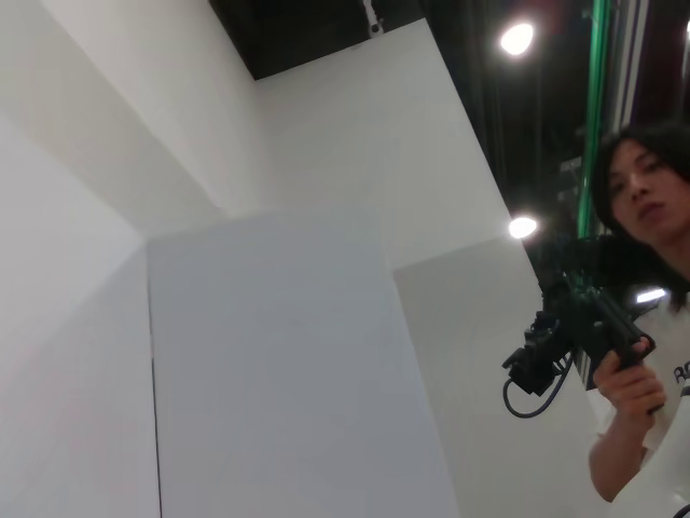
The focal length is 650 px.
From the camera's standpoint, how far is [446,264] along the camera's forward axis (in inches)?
80.74

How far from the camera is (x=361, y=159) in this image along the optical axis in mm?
2406

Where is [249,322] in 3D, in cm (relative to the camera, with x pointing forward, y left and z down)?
(103.0, 13.9, 9.4)

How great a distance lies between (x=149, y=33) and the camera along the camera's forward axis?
1708 millimetres

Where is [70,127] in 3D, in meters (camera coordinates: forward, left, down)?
(1.144, 0.461, -0.232)

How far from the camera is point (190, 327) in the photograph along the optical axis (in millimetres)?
1043

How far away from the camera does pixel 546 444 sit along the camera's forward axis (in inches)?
65.42

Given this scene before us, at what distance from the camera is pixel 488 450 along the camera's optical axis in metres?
1.707

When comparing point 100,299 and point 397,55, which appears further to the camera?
point 397,55

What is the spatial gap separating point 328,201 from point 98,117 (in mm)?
1163

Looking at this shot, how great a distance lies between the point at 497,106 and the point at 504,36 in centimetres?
52.8

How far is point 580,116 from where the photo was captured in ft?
13.056

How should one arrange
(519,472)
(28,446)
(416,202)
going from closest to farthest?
(28,446)
(519,472)
(416,202)

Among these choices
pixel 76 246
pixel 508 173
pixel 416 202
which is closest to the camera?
pixel 76 246

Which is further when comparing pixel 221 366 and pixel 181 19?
pixel 181 19

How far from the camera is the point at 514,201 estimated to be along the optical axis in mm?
4587

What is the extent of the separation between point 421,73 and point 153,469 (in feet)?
6.657

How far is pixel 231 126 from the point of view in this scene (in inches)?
85.01

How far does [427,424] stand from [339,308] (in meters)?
0.229

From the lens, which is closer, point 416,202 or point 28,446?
point 28,446

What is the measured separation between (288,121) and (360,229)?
5.347 ft

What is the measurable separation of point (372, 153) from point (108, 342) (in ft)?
5.372

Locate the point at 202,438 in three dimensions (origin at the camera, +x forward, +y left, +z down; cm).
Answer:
(93.6, 19.2, 25.1)
